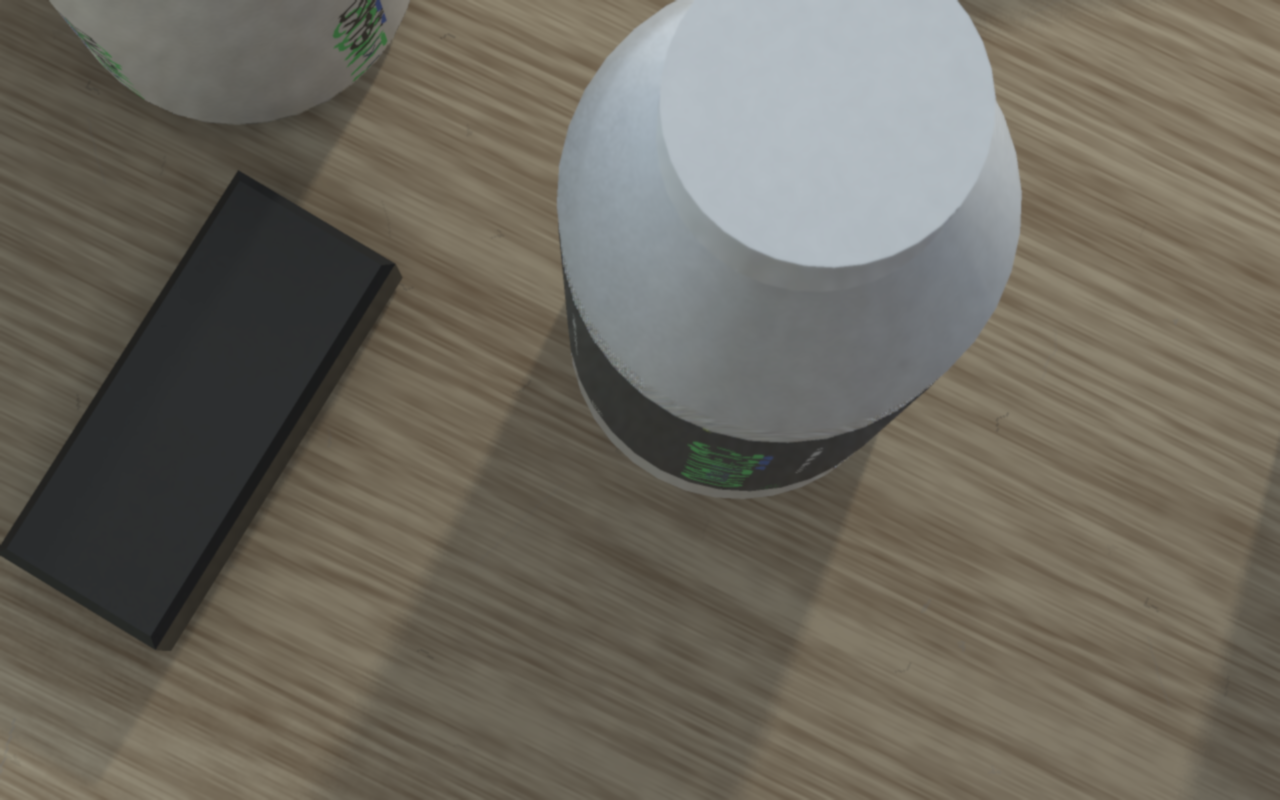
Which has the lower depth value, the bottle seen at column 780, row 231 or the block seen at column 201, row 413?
bottle
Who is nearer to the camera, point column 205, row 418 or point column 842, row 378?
point column 842, row 378
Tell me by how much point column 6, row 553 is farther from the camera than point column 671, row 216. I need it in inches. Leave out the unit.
3.8
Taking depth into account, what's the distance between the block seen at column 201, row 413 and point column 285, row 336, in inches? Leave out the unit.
0.6
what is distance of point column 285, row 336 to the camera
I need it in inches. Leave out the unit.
12.6
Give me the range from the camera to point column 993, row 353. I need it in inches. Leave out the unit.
13.3
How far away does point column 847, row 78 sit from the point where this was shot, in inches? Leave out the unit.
8.0
